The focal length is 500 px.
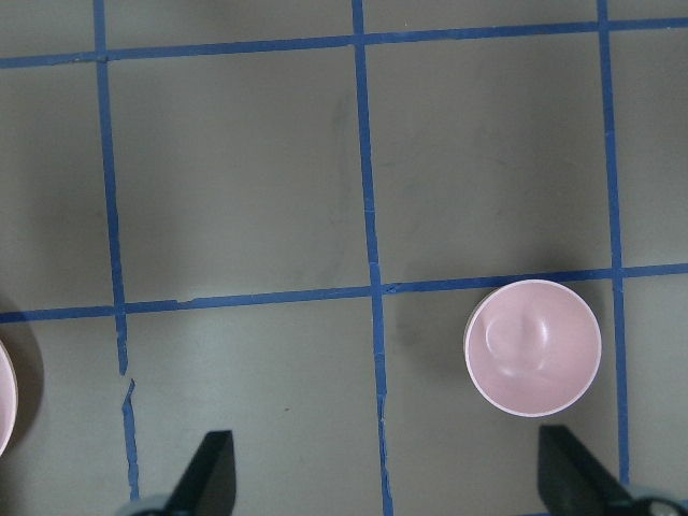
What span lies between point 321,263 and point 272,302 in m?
0.059

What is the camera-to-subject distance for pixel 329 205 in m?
0.470

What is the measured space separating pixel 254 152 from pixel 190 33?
0.401ft

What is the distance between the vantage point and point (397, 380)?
479 mm

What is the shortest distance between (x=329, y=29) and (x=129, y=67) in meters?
0.187

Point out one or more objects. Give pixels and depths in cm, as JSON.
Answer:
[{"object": "bowl", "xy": [531, 346], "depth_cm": 47.6}]

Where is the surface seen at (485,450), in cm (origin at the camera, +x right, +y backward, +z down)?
(13.6, -48.6, 18.6)

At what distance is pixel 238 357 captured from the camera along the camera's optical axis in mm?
473

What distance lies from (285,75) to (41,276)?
29.4 centimetres

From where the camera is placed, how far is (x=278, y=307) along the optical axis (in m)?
0.472

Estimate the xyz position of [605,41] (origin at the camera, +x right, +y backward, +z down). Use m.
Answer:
(0.246, -0.469, -0.206)

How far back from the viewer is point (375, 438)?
18.94 inches

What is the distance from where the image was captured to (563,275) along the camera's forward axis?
1.575ft

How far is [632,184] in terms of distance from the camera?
1.563 ft

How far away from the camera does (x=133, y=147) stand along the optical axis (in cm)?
46.2
